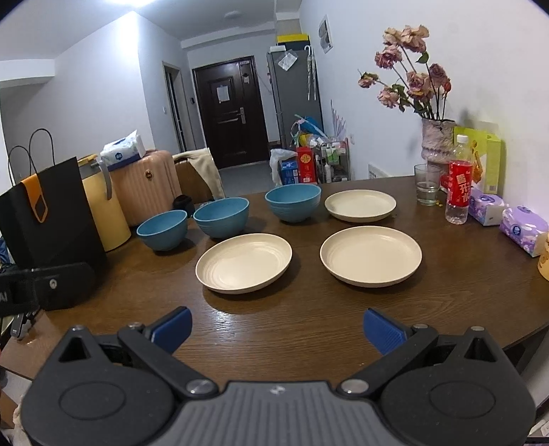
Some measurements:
Query: What's nearer the camera in this picture, the point at x=193, y=77 or the point at x=325, y=274? Tell me briefly.
Result: The nearer one is the point at x=325, y=274.
Query: How far back from the lens is the point at x=218, y=358? Tell me briefly.
Result: The point at x=218, y=358 sits about 13.4 in away.
Query: How much further from the lens than the point at x=87, y=192 is the point at x=277, y=72? Tell me briefly.
Result: Roughly 89.9 in farther from the camera.
Query: In terms of distance from the camera, does the point at x=451, y=203 exceed the point at x=181, y=30? (yes/no)
Result: no
